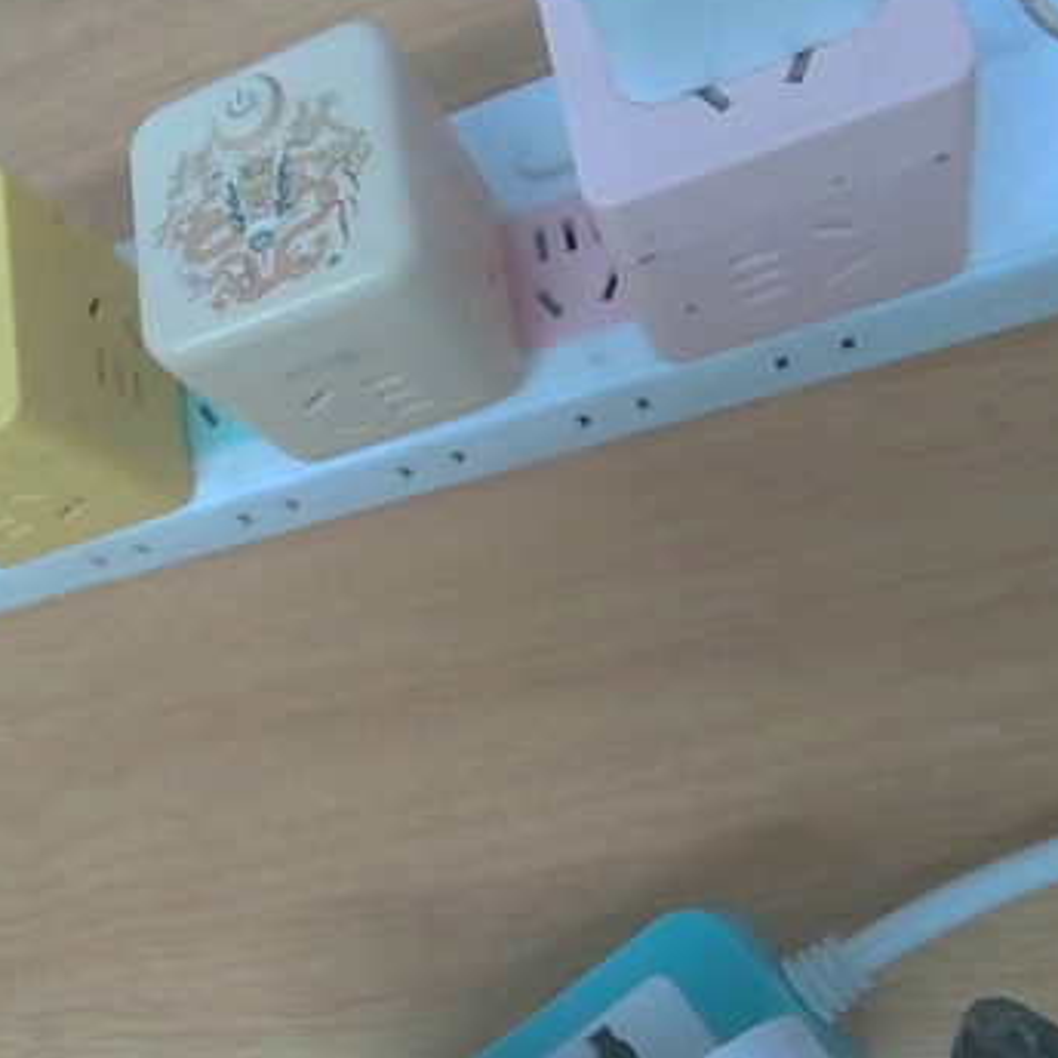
Point to a pink cube. It may not be in the frame, in which case answer can't see it.
column 748, row 136
Find the cream cube and give the pixel. It may not be in the frame, in which case answer can't see it.
column 318, row 244
